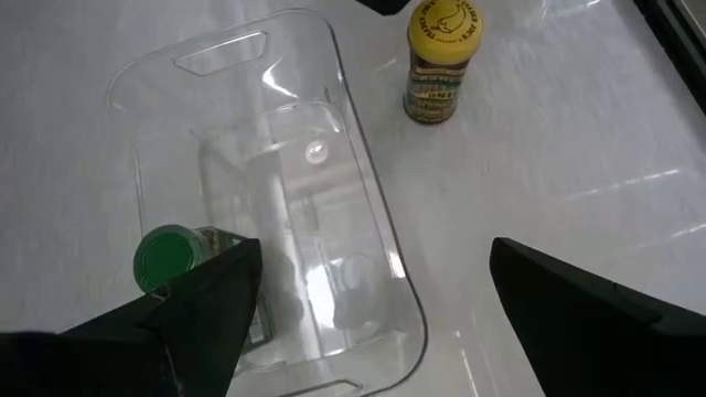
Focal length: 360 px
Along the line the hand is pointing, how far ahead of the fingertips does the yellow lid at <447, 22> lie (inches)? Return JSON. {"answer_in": 6.4}
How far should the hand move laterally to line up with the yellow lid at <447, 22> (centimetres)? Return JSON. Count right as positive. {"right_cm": 5.2}
